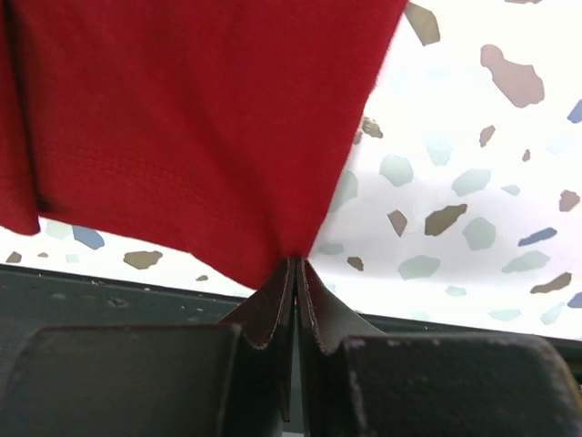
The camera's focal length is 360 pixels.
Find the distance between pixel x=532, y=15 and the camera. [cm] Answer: about 11.4 cm
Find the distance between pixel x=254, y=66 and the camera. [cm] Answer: about 12.1 cm
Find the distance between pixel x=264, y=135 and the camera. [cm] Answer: about 13.3 cm
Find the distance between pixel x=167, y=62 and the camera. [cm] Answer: about 12.0 cm
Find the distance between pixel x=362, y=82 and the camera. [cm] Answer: about 12.3 cm
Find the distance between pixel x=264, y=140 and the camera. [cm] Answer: about 13.4 cm
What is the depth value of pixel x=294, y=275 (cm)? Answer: about 12.2 cm
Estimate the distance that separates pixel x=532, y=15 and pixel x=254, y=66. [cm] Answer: about 9.2 cm
